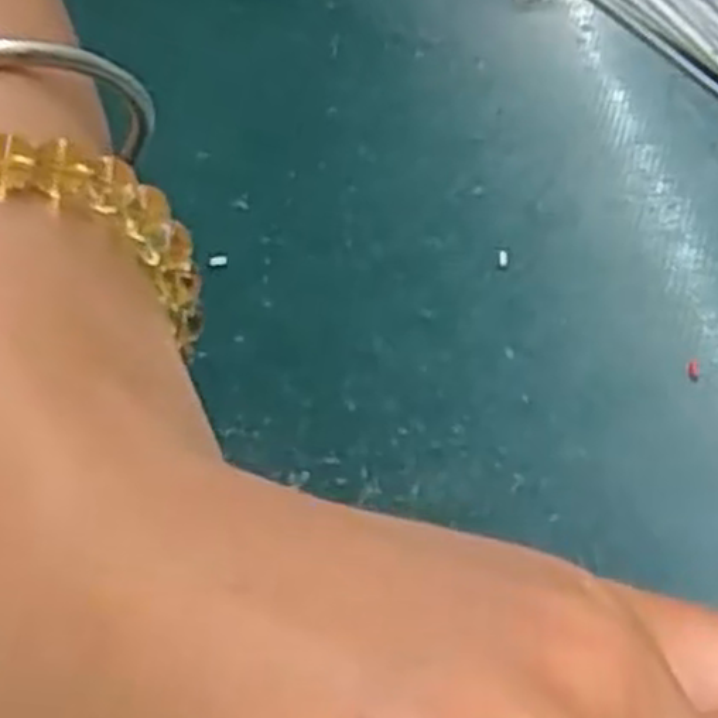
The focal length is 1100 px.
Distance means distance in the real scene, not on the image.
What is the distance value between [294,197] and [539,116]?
0.056 m

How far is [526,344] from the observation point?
20.9 cm

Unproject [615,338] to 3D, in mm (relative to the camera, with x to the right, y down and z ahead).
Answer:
(49, -4, 207)

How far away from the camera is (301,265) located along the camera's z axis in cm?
22.8

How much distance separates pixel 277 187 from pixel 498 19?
0.072m

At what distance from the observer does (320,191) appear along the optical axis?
0.238m

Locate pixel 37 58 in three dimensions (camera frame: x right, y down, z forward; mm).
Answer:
(-51, -48, 182)

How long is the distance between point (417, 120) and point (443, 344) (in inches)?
2.42

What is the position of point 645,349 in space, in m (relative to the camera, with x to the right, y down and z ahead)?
(0.054, -0.002, 0.204)

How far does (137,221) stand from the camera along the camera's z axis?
173 mm

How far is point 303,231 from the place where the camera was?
0.764ft

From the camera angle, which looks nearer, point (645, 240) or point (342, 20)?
point (645, 240)

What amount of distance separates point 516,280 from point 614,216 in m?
0.026

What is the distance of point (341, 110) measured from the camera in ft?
0.825

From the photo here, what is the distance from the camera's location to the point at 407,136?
0.802 ft

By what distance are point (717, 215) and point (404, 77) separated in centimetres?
8.1

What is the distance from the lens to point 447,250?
22.4 centimetres

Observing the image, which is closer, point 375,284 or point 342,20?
point 375,284

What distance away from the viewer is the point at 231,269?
23.0 centimetres

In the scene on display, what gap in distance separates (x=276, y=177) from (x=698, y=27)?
0.104 meters
